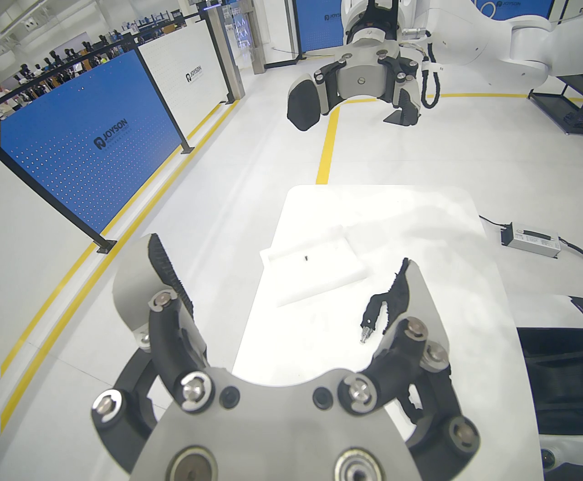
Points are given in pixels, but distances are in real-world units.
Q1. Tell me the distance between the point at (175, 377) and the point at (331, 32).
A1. Approx. 18.9 ft

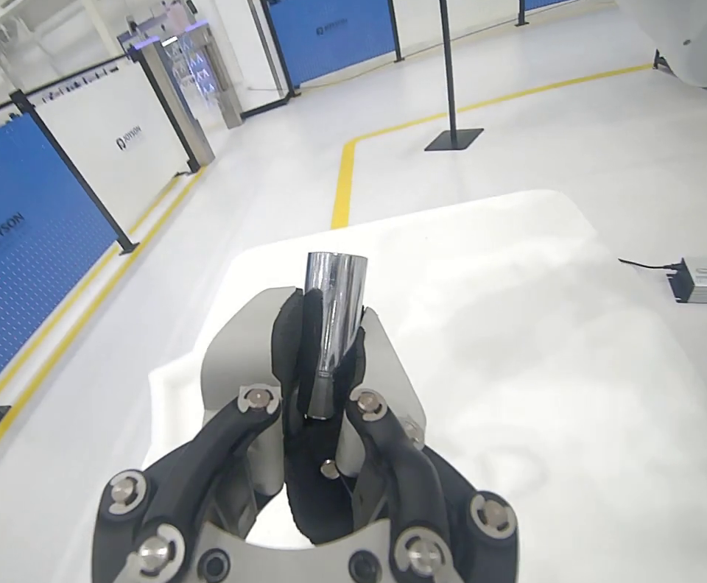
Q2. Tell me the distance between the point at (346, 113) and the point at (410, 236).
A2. Approx. 11.4 ft

